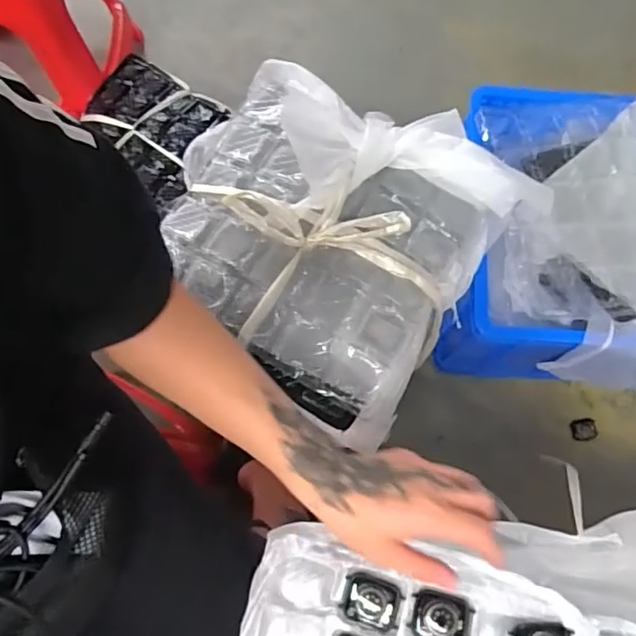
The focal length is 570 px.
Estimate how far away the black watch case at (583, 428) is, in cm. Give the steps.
Edges: (569, 429), (597, 429)
True size ≈ 5.3 cm
Size in the image = 597 − 569 = 28 px
Distance = focal length × true size ÷ size in the image = 570 × 5.3 ÷ 28 = 107.9 cm
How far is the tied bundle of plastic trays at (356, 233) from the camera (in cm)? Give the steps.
Edges: (455, 109), (267, 371)
True size ≈ 38.1 cm
Size in the image = √((455 − 267)² + (371 − 109)²) = 322 px
Distance = focal length × true size ÷ size in the image = 570 × 38.1 ÷ 322 = 67.4 cm
